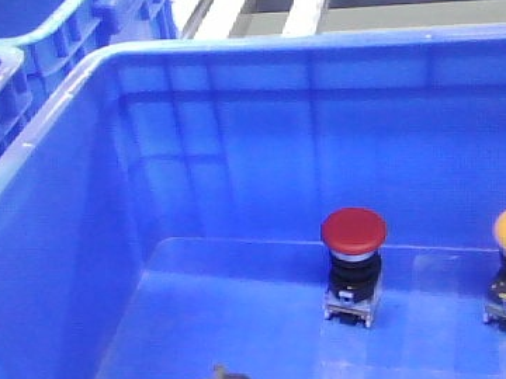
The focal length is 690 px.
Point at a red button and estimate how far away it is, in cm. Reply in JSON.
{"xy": [354, 230], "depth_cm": 41.0}
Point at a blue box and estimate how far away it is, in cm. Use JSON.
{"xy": [142, 226], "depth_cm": 51.7}
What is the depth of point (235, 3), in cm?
87.1
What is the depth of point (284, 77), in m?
0.430
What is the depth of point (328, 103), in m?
0.434
